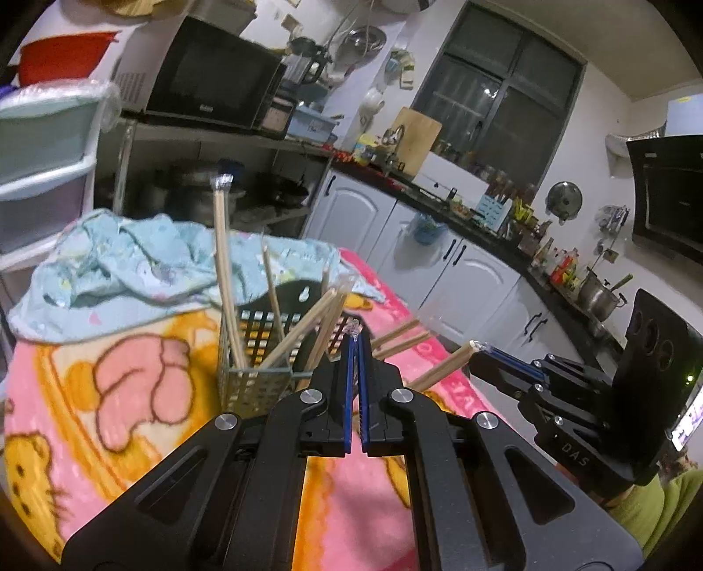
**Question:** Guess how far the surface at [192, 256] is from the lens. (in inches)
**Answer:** Roughly 15.6 in.

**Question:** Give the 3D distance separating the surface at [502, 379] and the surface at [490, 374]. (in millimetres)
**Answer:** Roughly 11 mm.

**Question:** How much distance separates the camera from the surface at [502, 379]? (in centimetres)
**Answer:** Roughly 13.6 cm.

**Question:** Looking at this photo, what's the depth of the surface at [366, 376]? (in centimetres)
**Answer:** Roughly 9.3 cm.

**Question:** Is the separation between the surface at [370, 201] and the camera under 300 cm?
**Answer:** Yes.

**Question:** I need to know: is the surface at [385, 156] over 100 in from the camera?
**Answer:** No.

